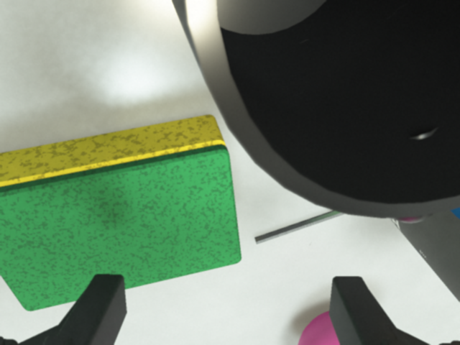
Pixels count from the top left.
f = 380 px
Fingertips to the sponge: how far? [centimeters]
~5.3 centimeters
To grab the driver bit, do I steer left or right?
right
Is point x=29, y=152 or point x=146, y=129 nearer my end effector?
point x=146, y=129
